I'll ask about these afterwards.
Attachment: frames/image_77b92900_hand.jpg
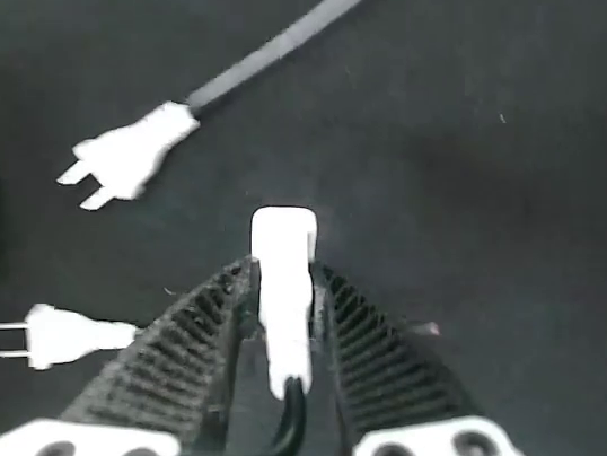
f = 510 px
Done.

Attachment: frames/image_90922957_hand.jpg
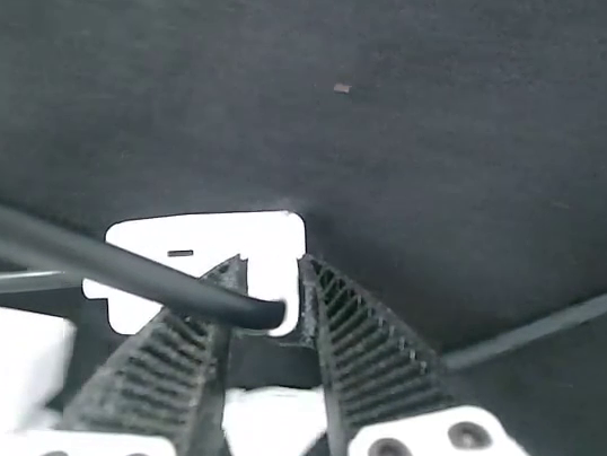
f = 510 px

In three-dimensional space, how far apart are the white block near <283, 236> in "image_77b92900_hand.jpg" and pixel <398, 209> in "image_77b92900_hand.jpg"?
Around 8.2 centimeters, point to point.
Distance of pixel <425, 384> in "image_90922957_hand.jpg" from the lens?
Roughly 9.0 centimeters.
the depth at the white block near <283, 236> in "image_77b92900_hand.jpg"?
13.3 centimeters from the camera.
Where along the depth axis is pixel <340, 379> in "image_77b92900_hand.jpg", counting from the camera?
Roughly 9.3 centimeters from the viewpoint.
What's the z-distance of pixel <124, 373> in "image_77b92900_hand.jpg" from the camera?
Close to 9.2 centimeters.
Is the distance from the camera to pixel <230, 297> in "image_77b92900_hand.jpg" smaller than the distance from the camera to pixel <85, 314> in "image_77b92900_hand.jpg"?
yes
